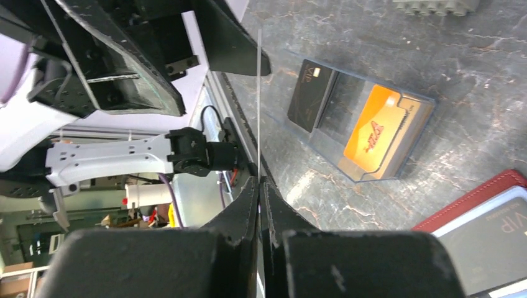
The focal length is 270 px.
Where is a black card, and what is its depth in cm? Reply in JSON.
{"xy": [485, 244], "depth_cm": 21.3}
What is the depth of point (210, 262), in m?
0.033
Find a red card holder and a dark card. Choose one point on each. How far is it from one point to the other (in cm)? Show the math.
Red card holder: pixel (509, 178), depth ≈ 20.6 cm
Dark card: pixel (317, 76), depth ≈ 34.6 cm
Difference across the image ≈ 16.9 cm
Depth difference = 34.6 − 20.6 = 14.0 cm
Total distance = √(difference across the image² + depth difference²) = √(16.9² + 14.0²) = 21.9 cm
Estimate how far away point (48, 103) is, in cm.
29.2
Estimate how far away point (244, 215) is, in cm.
8.9
